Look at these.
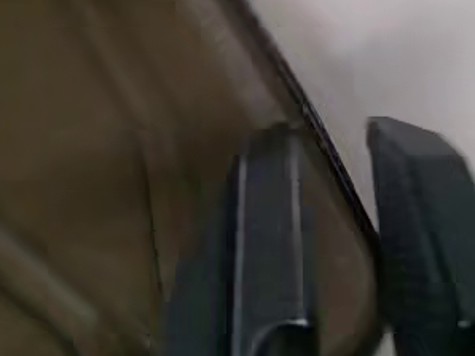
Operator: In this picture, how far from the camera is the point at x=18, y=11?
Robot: approximately 107 millimetres
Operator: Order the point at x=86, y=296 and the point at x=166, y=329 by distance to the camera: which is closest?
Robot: the point at x=166, y=329
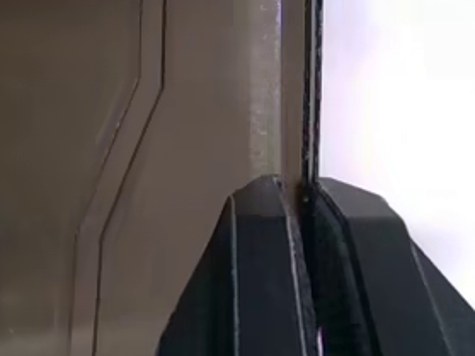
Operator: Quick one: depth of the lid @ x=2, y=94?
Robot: approximately 99 millimetres
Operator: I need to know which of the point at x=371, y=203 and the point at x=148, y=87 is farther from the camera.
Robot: the point at x=148, y=87
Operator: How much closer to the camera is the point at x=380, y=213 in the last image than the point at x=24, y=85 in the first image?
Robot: 24 millimetres
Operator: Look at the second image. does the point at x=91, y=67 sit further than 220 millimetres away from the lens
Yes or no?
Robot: no
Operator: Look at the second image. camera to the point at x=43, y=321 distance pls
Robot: approximately 101 millimetres
